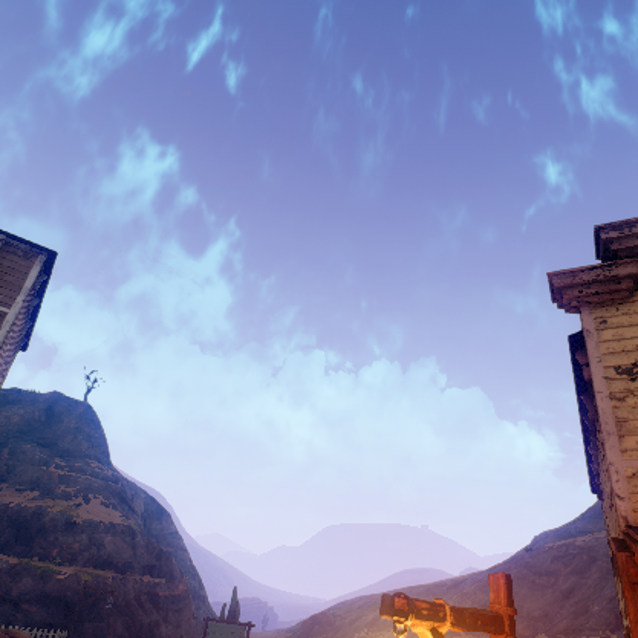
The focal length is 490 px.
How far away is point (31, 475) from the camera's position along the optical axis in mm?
39790

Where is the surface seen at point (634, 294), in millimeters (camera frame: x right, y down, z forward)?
(5001, -383, 7520)

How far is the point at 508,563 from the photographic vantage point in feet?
141

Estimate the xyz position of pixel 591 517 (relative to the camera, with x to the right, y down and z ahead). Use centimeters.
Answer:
(2867, 2087, 5002)

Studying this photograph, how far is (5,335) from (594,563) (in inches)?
1590

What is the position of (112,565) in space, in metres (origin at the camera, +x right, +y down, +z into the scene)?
(-12.96, 15.60, 31.57)

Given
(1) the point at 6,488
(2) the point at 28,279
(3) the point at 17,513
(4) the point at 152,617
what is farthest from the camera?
(1) the point at 6,488

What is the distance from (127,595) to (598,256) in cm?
3084

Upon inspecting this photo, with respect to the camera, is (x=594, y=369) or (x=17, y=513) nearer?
(x=594, y=369)

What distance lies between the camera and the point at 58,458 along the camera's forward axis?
47.4 m

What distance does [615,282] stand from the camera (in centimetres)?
755

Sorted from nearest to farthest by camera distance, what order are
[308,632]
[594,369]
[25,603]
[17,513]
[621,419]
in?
1. [621,419]
2. [594,369]
3. [25,603]
4. [17,513]
5. [308,632]

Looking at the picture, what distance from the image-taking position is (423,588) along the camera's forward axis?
2406 inches

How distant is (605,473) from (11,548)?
33.4 m

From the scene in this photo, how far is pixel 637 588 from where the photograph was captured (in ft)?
14.1

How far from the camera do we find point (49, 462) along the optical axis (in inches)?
1767

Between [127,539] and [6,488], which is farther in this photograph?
[6,488]

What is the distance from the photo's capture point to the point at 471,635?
3674 cm

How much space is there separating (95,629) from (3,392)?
37.4m

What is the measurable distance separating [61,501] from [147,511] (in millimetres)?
16220

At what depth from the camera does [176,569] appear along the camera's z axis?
34695mm

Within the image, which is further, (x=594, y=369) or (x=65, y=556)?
(x=65, y=556)

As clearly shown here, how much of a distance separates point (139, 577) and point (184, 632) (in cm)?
474
